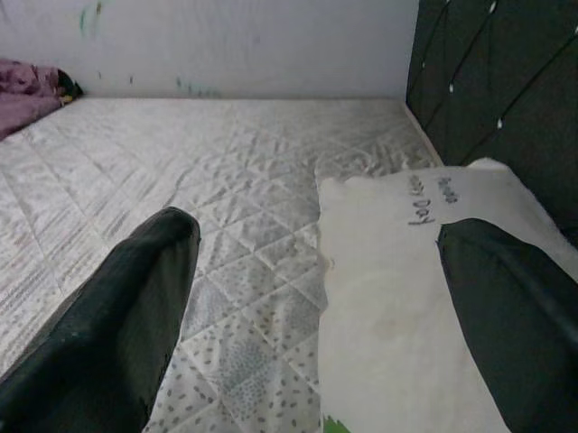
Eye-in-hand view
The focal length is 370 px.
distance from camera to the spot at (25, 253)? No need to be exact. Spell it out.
Sixty-seven centimetres

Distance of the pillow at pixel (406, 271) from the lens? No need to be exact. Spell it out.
Forty-one centimetres

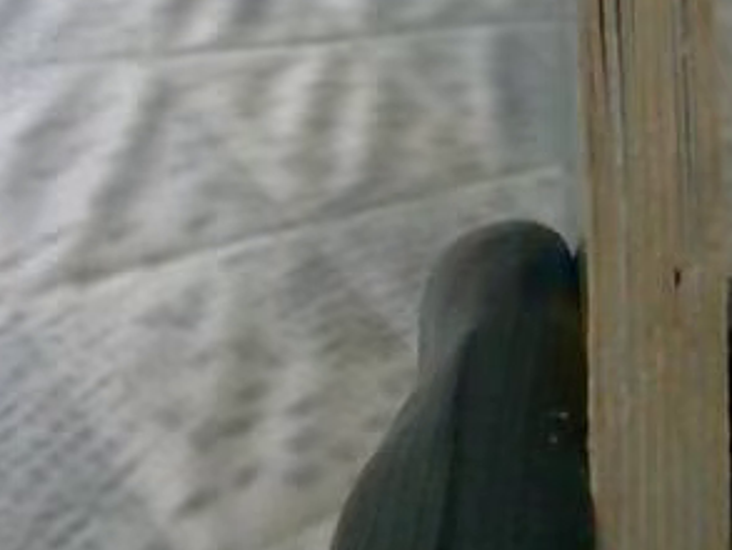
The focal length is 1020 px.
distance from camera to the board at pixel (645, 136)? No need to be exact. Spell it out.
Six centimetres

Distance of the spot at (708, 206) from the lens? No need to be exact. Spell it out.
Six centimetres

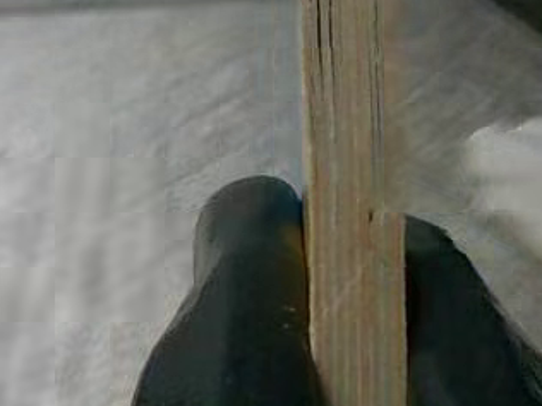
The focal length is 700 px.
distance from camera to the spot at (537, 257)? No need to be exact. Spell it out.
Sixty-four centimetres

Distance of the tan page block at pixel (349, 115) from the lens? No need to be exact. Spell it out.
Seven centimetres

